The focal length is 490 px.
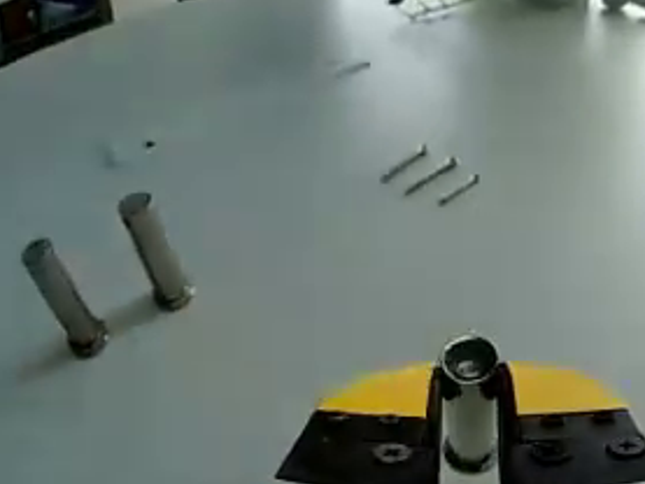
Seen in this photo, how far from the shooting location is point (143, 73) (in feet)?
1.905

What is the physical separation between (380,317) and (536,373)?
0.492ft

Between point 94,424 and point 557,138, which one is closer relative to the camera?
point 94,424

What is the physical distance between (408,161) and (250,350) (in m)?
0.186

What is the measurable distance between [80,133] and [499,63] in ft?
1.516

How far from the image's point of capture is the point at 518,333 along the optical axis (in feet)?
0.736

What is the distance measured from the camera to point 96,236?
330 mm

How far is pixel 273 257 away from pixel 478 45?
40.2 cm

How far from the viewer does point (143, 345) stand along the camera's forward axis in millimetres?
253

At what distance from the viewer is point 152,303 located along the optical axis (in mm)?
276

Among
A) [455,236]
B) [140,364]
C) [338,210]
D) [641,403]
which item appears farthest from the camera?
[338,210]

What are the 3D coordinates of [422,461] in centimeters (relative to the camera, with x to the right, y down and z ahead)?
(1.5, 3.8, 7.8)

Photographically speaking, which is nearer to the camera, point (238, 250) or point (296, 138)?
point (238, 250)

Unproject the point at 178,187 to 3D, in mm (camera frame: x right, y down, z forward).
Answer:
(-112, -37, 367)

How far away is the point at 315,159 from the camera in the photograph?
1.217 feet

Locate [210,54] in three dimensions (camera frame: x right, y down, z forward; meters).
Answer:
(-0.157, -0.235, 0.604)

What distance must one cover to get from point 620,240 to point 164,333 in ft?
0.880

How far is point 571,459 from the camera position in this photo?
0.227 feet

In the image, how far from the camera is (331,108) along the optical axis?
1.438ft

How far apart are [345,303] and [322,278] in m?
0.024

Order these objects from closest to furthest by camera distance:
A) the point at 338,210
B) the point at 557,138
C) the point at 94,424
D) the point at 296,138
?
the point at 94,424, the point at 338,210, the point at 557,138, the point at 296,138

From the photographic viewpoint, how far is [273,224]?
0.318 meters

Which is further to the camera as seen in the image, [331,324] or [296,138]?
[296,138]
